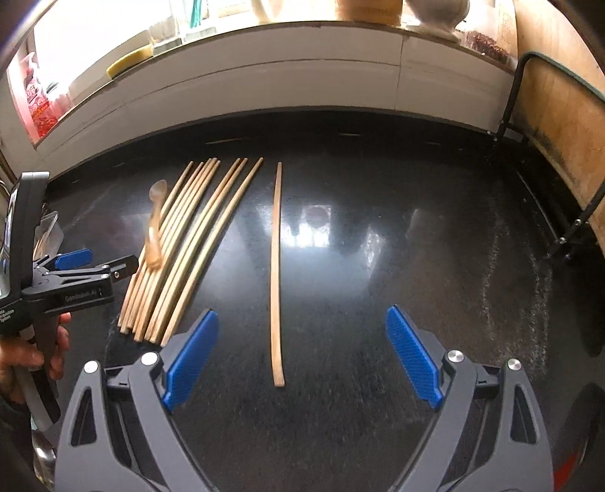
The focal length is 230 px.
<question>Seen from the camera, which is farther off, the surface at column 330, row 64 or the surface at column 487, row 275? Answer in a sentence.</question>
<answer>The surface at column 330, row 64 is further away.</answer>
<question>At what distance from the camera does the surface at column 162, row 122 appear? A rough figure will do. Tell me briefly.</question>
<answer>Estimated at 299 mm.</answer>
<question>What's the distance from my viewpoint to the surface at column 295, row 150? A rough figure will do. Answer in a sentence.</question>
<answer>I'd say 290 mm.</answer>
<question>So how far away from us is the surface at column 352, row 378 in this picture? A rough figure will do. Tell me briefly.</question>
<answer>About 140 mm from the camera.</answer>
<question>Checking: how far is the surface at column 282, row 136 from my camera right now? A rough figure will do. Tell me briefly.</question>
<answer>Depth: 315 mm.</answer>
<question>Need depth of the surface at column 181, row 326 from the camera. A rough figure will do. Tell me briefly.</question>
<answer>Close to 165 mm.</answer>
